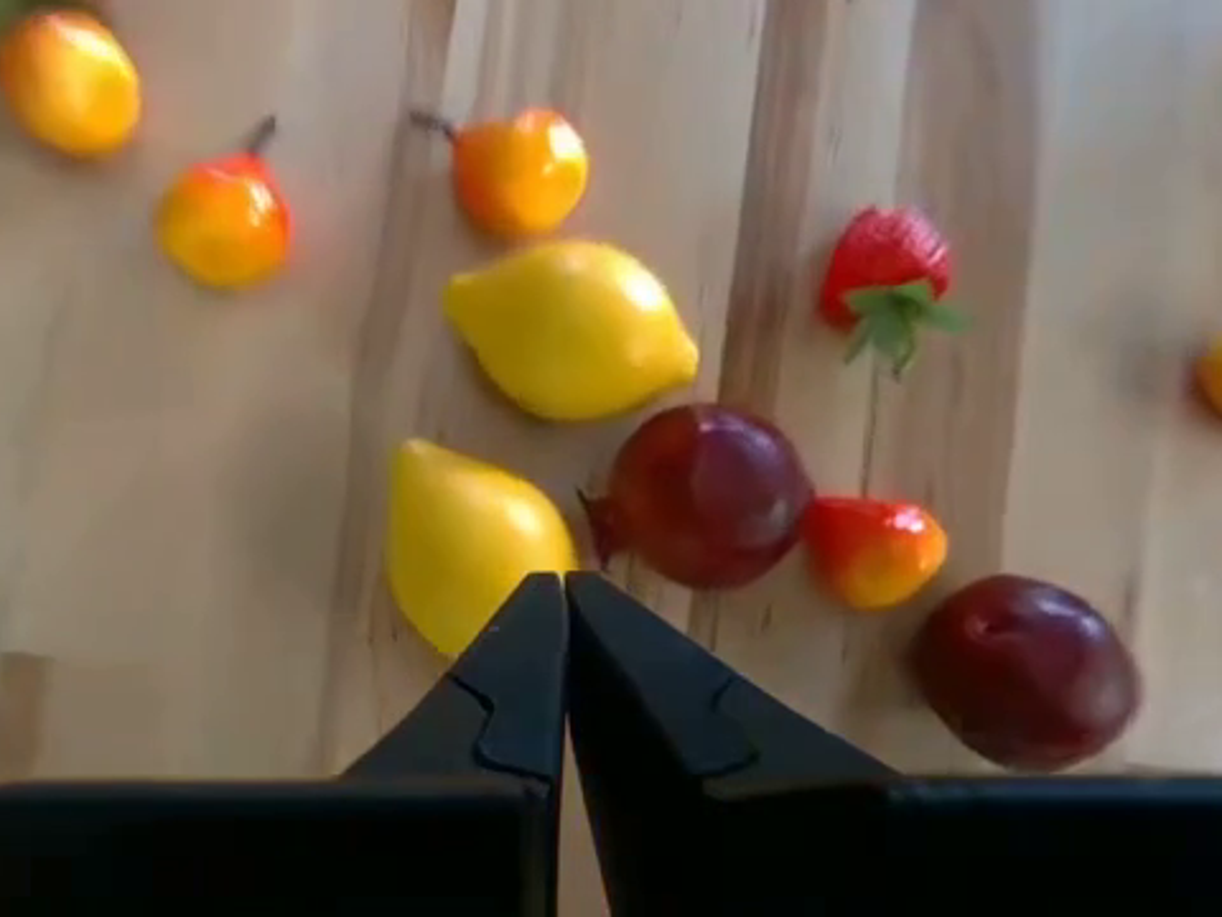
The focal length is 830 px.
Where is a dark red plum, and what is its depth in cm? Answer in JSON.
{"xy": [1027, 673], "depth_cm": 18.9}
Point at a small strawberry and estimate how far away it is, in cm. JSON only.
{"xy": [892, 268], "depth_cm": 20.7}
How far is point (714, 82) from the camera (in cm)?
23.3
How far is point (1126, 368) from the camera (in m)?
0.238
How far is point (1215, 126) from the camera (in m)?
0.246
